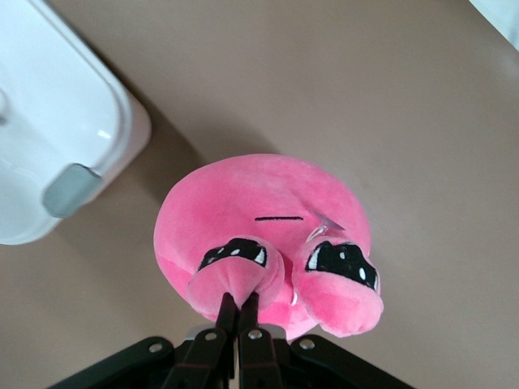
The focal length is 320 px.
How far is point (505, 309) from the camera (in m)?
0.504
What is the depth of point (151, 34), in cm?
46.2
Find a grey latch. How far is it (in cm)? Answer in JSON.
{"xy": [71, 188], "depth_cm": 34.5}
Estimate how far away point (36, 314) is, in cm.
52.5
